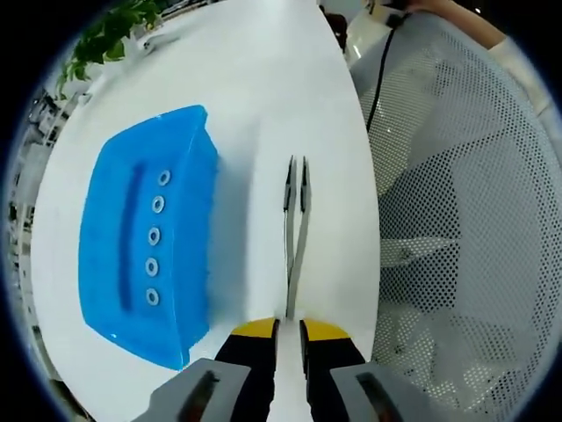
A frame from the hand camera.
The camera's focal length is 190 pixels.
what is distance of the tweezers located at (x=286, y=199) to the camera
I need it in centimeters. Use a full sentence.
The depth of the tweezers located at (x=286, y=199) is 13.7 centimeters.

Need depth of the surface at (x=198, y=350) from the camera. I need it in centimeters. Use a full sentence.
Seen from the camera, the surface at (x=198, y=350) lies at a depth of 11.6 centimeters.

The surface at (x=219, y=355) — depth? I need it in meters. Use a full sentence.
Seen from the camera, the surface at (x=219, y=355) lies at a depth of 0.065 meters.

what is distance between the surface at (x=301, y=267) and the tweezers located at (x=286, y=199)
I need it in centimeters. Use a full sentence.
A string stretched from the surface at (x=301, y=267) to the tweezers located at (x=286, y=199) would measure 5.1 centimeters.

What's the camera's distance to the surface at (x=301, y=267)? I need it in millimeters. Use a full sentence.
The surface at (x=301, y=267) lies at roughly 130 millimeters from the camera.

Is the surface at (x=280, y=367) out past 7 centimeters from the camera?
Yes.

